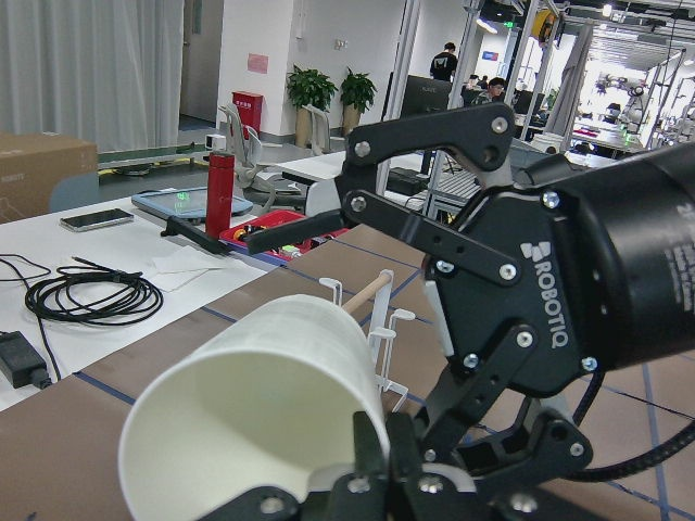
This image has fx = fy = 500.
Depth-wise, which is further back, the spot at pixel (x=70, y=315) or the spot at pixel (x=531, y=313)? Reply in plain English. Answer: Comparing how far the spot at pixel (x=70, y=315) and the spot at pixel (x=531, y=313) are from the camera, the farther is the spot at pixel (x=70, y=315).
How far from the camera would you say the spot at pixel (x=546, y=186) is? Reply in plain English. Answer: The spot at pixel (x=546, y=186) is at a depth of 18.2 cm.
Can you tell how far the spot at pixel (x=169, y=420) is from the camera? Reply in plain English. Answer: The distance from the camera to the spot at pixel (x=169, y=420) is 16.1 cm.
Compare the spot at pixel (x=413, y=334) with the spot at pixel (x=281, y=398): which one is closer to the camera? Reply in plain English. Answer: In the depth comparison of the spot at pixel (x=413, y=334) and the spot at pixel (x=281, y=398), the closer one is the spot at pixel (x=281, y=398).
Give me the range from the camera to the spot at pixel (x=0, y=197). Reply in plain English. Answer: Looking through the camera, the spot at pixel (x=0, y=197) is about 258.7 cm away.
